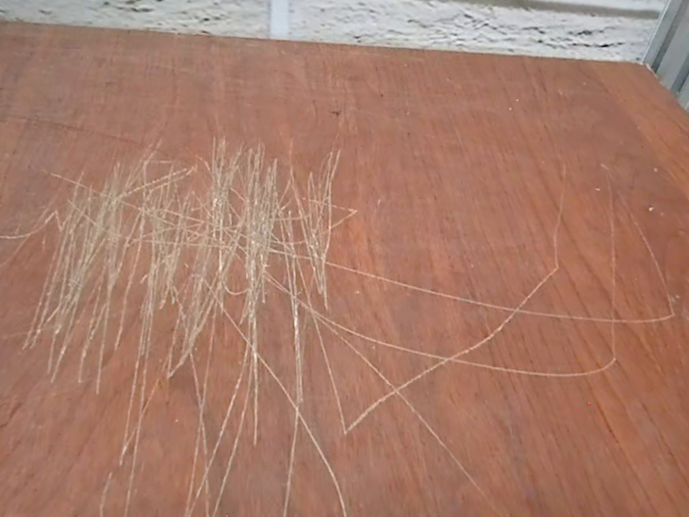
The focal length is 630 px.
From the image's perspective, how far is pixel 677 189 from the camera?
0.346 metres

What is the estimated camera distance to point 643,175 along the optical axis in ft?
1.156

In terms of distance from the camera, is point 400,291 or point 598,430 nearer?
point 598,430

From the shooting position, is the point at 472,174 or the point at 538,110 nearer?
the point at 472,174

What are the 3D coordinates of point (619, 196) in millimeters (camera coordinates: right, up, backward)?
(145, 29, -335)

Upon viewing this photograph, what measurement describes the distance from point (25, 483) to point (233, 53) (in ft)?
0.908

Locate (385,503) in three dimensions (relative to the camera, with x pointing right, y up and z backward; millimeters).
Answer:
(13, -72, -195)

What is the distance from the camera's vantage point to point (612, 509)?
0.203 meters

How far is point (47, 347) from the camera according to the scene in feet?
0.731

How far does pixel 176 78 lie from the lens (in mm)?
367

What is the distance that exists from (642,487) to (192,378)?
0.159 meters

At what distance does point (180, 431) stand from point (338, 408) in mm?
53

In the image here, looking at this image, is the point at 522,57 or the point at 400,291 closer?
the point at 400,291

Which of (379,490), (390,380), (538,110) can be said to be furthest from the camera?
(538,110)

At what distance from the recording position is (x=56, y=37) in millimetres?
388

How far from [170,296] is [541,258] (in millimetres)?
164

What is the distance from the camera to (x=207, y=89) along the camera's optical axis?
1.195 ft

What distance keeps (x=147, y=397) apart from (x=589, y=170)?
0.259 meters

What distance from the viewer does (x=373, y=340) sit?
24.2 centimetres

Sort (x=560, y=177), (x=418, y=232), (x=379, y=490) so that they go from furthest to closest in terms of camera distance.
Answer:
1. (x=560, y=177)
2. (x=418, y=232)
3. (x=379, y=490)

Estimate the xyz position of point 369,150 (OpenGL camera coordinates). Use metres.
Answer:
(0.013, 0.051, -0.338)

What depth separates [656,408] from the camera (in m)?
0.235

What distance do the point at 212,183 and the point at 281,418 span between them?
0.127 metres
